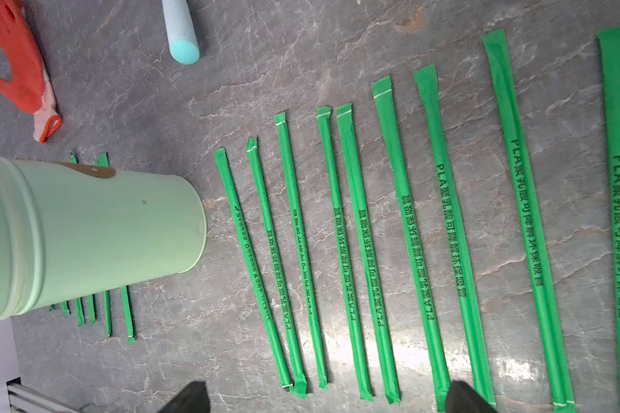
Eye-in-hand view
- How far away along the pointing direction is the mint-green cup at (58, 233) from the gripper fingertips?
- 0.107m along the approach axis.
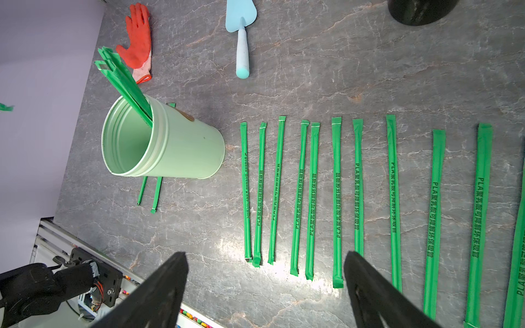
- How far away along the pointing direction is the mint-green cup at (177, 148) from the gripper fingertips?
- 0.176m along the approach axis.
